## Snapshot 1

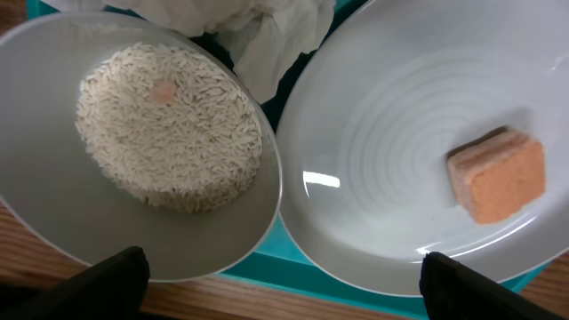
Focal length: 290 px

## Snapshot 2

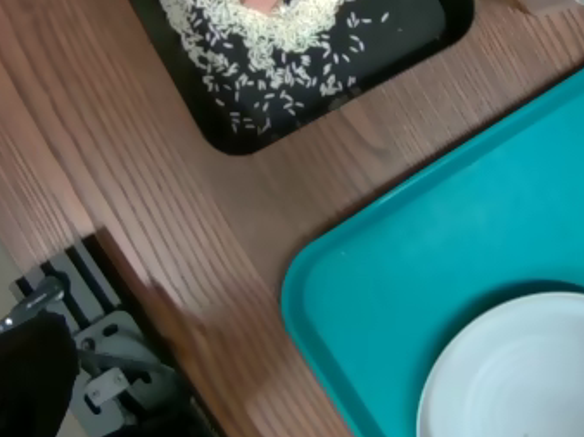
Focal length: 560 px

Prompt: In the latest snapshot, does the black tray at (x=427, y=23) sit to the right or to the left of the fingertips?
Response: right

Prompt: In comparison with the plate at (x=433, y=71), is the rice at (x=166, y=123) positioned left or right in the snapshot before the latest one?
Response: left

